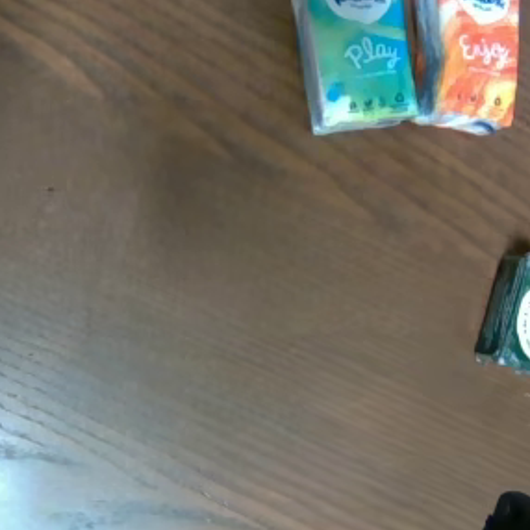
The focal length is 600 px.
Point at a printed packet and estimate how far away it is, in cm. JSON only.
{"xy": [467, 10], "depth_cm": 30.2}
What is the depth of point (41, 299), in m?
0.316
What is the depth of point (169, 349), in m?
0.325
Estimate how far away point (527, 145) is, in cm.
34.5
